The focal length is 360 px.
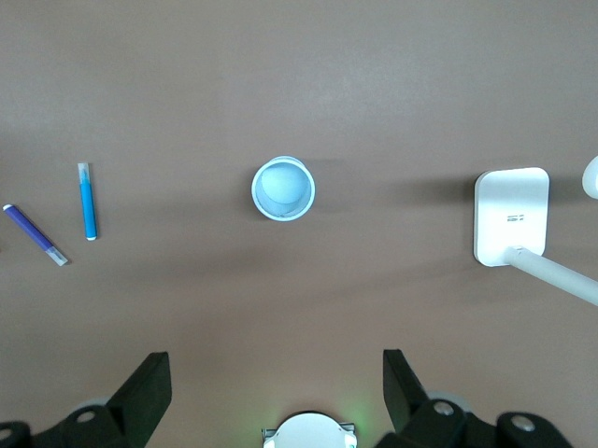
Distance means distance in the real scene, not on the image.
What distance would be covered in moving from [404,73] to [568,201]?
0.363 m

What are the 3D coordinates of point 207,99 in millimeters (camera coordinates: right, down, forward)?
(-149, -201, 575)

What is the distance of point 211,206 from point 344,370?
398 mm

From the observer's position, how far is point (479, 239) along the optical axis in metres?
0.620

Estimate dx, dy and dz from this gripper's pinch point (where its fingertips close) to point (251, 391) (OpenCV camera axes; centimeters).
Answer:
(-8.6, 26.6, 54.1)

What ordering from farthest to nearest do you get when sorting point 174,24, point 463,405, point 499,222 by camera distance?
1. point 463,405
2. point 499,222
3. point 174,24

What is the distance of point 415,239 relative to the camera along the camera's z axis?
2.078 ft

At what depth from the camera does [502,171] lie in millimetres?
596

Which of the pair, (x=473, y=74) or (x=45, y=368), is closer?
(x=473, y=74)

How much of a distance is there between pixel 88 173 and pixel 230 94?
0.273 m

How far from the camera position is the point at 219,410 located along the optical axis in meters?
0.715

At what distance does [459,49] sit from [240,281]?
526mm

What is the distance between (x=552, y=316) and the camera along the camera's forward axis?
672mm

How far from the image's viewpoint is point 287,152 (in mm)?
596

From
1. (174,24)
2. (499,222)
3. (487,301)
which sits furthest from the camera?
(487,301)

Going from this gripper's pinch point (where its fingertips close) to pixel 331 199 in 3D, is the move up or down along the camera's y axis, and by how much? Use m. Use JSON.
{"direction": "up", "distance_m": 0.104}

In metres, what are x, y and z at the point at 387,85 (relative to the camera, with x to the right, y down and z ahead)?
(0.137, -0.223, 0.572)

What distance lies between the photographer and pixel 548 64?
1.859 feet

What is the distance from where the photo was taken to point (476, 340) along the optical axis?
682 mm

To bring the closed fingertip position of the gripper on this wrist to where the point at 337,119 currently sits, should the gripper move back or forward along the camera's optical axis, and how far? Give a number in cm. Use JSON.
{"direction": "forward", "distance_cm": 42.0}

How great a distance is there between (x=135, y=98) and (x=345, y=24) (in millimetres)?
348

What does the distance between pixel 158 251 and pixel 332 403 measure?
0.446 m

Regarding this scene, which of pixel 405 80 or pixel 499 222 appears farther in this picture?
pixel 499 222

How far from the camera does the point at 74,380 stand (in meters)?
0.696

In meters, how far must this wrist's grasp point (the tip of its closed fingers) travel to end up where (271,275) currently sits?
0.486

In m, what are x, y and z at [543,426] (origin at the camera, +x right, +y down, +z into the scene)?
(0.063, 0.052, 0.093)
